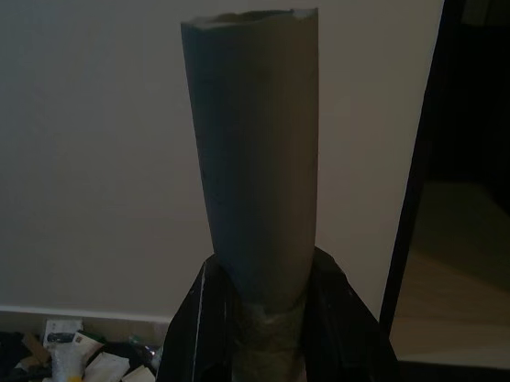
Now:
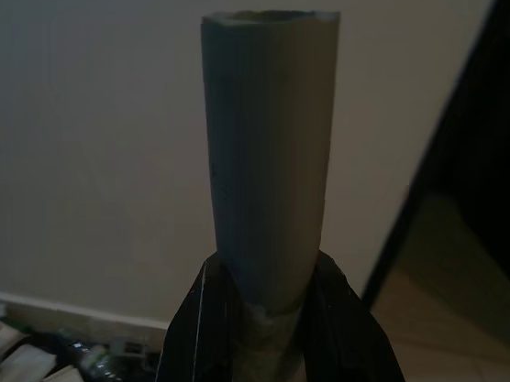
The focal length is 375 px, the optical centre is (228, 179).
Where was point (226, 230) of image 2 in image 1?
on the gripper
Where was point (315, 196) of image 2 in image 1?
on the gripper
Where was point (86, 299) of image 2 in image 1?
[149, 306]
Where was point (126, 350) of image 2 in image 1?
hidden
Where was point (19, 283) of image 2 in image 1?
[92, 299]
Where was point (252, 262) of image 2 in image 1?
on the gripper
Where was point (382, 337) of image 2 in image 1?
on the gripper
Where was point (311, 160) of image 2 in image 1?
on the gripper
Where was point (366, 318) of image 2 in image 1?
on the gripper
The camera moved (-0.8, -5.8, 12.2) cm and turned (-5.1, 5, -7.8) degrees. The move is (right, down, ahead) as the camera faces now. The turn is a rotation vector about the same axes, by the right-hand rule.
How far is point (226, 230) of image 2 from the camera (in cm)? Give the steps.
Same point in image 1: it moves with the camera, so can't triangulate
Estimated depth ≈ 7.7 cm
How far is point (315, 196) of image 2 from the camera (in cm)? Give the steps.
Same point in image 1: it moves with the camera, so can't triangulate
Estimated depth ≈ 7.2 cm
